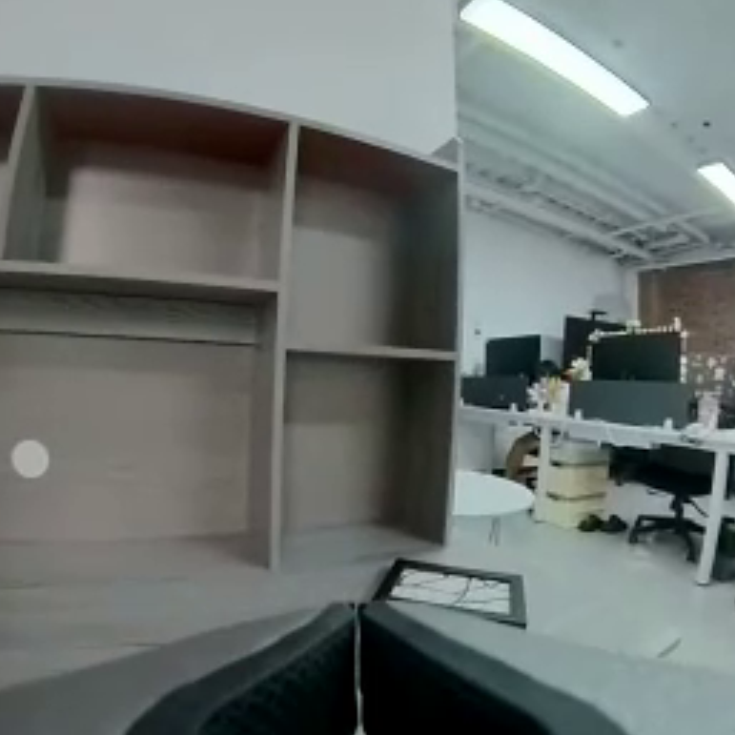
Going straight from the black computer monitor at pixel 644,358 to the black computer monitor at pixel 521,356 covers 1124 millimeters.
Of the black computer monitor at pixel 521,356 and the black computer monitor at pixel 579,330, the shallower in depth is the black computer monitor at pixel 521,356.
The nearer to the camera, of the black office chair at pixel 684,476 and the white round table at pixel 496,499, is the white round table.
